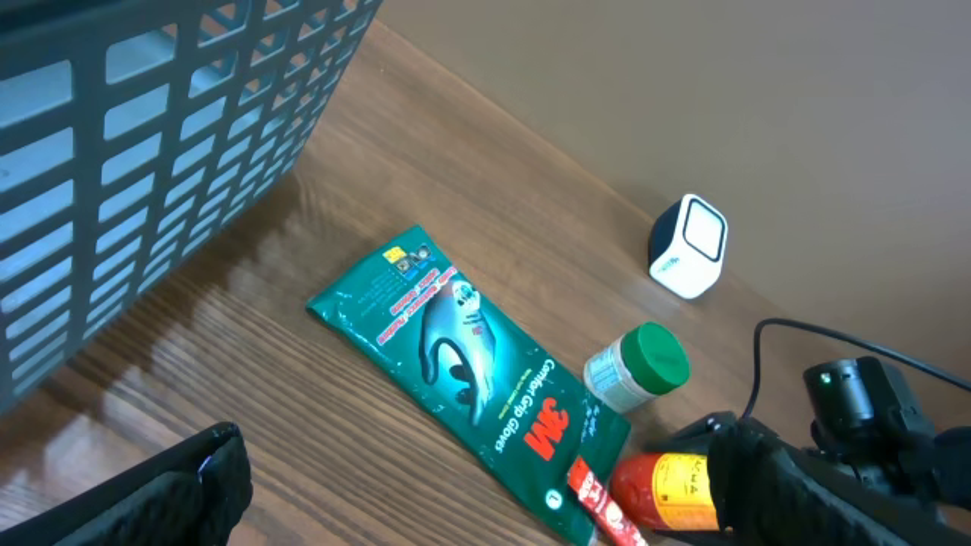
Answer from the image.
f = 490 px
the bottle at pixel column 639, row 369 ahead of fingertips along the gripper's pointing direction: 29.1 centimeters
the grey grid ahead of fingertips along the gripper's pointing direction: 12.8 centimeters
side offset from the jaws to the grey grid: 15.6 centimeters to the left
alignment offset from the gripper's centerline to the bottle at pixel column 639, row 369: 13.7 centimeters to the right, then 20.1 centimeters down
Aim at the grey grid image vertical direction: up
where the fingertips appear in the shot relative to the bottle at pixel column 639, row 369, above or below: below
